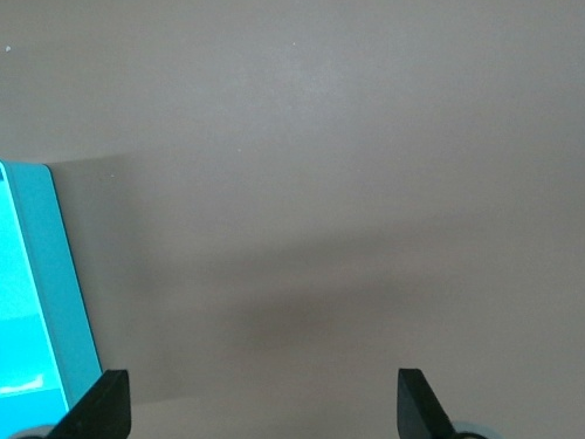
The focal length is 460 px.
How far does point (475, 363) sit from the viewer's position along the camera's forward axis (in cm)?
60.4

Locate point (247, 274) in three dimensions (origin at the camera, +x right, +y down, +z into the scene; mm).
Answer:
(-58, 71, 592)

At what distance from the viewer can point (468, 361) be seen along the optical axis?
604mm

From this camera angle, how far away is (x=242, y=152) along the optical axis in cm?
56.4

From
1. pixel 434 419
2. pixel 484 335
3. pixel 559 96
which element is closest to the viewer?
pixel 434 419

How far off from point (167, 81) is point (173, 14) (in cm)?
7.9

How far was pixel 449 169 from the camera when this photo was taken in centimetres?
56.0

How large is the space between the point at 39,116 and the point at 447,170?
51.6 cm

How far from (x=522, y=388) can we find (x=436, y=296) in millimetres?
175

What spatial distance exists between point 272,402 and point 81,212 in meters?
0.357

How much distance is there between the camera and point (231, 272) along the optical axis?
592 millimetres

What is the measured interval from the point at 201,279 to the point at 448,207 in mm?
329

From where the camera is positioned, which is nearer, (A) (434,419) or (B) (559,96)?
(A) (434,419)

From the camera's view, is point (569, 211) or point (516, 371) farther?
point (516, 371)

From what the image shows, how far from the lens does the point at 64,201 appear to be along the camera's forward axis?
0.582 m

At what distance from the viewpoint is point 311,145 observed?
1.839ft

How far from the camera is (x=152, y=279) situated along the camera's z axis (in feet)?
1.958

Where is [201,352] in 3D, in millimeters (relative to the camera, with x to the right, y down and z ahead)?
(-121, 178, 613)

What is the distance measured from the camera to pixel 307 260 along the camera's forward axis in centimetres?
58.6

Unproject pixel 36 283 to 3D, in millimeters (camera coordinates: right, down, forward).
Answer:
(-282, 71, 500)

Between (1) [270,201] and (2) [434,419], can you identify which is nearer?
(2) [434,419]

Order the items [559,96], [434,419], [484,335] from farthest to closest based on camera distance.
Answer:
[484,335]
[559,96]
[434,419]

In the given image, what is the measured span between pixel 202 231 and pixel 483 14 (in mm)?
432
